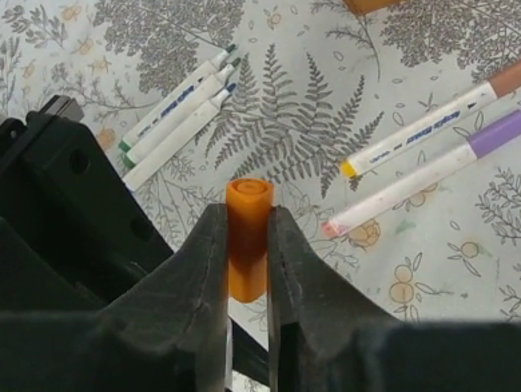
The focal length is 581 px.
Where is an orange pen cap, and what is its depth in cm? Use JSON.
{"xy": [247, 234], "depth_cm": 14.4}
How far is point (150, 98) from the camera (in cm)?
43.7
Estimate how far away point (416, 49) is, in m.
0.34
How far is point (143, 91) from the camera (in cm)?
44.1
